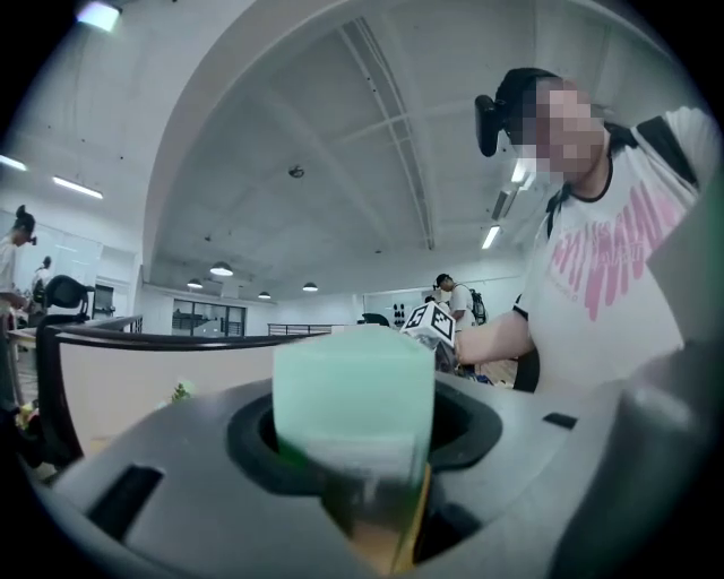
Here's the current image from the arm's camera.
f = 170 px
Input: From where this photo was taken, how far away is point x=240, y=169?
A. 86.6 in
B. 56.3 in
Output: A
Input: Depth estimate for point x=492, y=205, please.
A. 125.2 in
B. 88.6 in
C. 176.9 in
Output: A
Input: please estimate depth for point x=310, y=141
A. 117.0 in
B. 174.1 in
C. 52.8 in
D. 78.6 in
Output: D
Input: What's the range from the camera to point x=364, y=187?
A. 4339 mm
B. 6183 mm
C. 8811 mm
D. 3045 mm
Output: D
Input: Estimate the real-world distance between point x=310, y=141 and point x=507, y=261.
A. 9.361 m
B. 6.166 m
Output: B
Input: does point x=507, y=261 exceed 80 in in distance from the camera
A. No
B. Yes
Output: B
